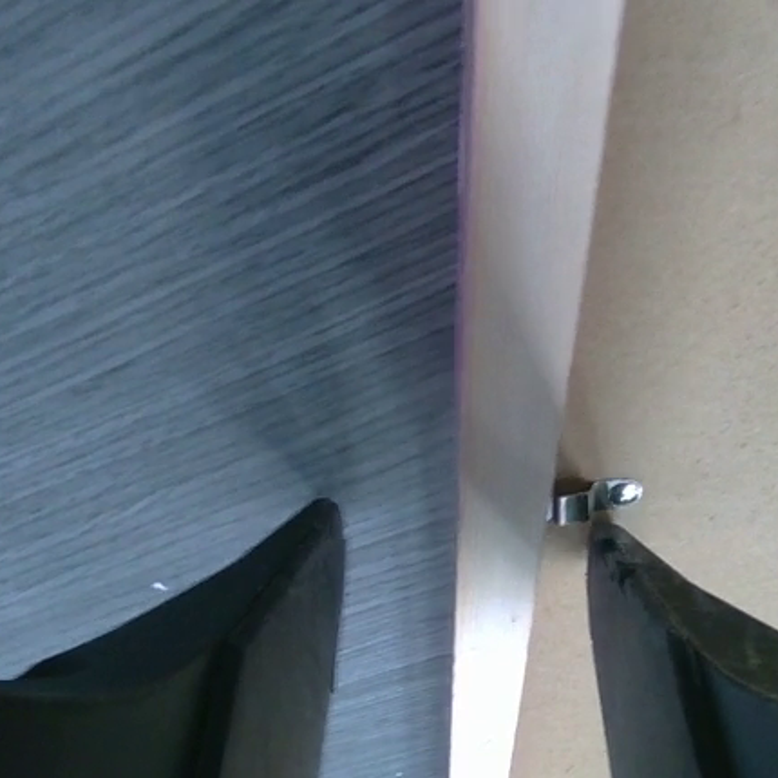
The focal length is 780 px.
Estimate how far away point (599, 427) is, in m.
0.148
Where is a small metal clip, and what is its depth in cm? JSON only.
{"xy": [603, 496], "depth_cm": 16.1}
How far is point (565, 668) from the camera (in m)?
0.204
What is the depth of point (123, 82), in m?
0.098
